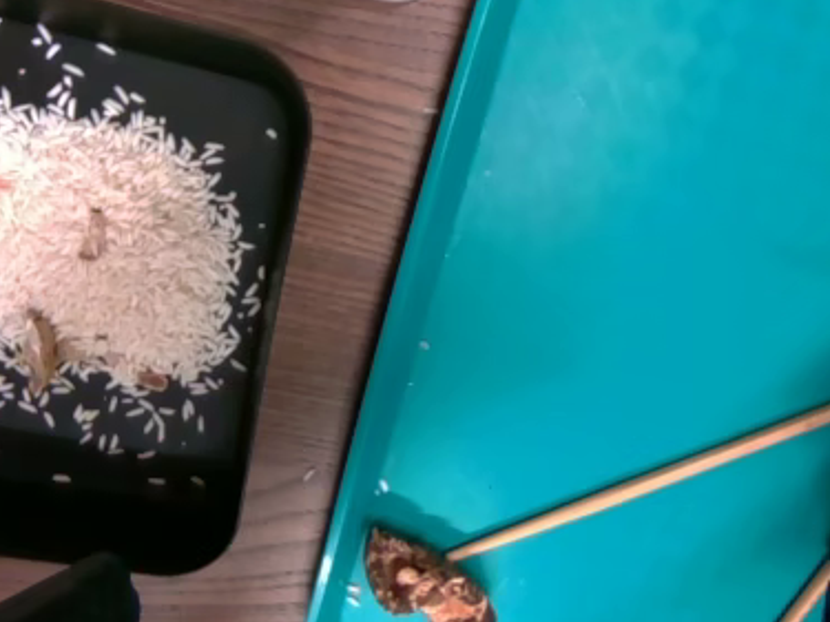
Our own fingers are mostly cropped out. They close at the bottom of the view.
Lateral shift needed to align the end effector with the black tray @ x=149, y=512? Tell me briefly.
Should be 132 mm to the left.
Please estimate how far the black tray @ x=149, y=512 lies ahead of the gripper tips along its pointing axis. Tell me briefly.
About 154 mm.
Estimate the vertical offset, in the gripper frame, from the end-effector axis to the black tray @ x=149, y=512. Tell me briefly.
It's 114 mm down.
